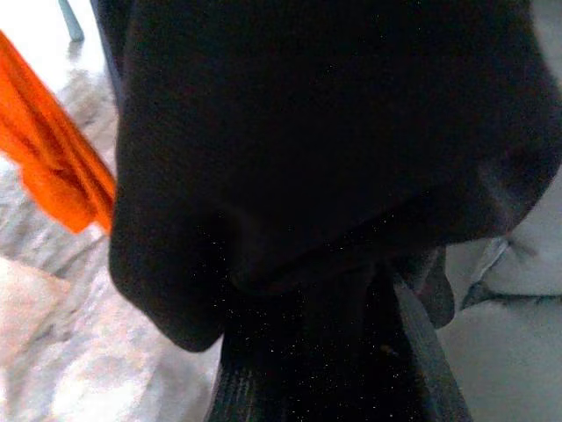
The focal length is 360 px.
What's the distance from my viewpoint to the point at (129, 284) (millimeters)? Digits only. 60
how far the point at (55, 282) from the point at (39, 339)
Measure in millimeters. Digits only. 131
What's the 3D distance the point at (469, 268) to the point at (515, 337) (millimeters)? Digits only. 80
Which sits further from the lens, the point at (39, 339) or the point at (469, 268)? point at (39, 339)
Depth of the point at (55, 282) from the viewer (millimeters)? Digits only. 828
